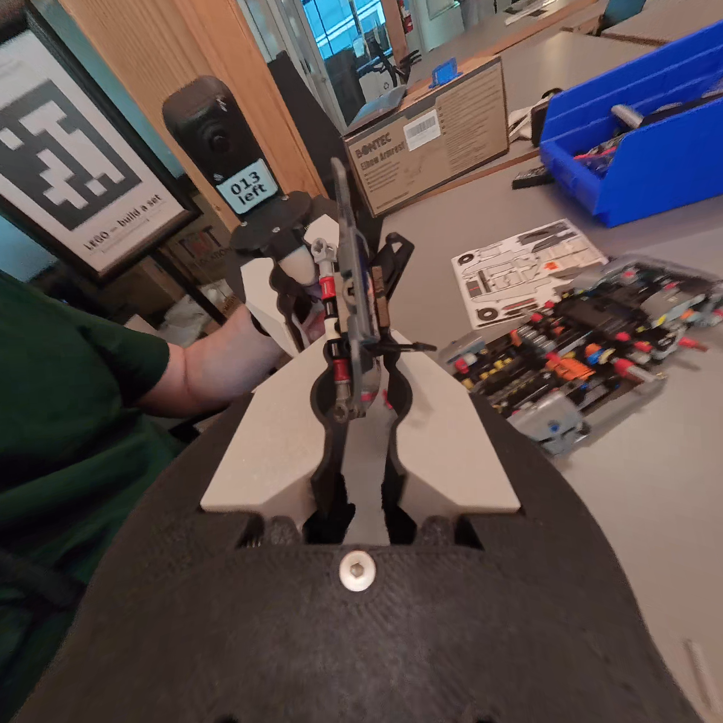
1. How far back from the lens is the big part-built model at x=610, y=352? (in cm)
It's roughly 23.2 centimeters from the lens.
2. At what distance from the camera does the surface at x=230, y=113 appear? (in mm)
Estimated at 187 millimeters.
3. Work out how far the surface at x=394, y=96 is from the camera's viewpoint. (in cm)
Estimated at 56.0 centimeters.
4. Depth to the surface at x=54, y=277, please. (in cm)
203.3 centimeters, roughly.
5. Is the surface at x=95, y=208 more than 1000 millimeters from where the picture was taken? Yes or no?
no
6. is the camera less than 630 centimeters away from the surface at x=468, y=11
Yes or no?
yes
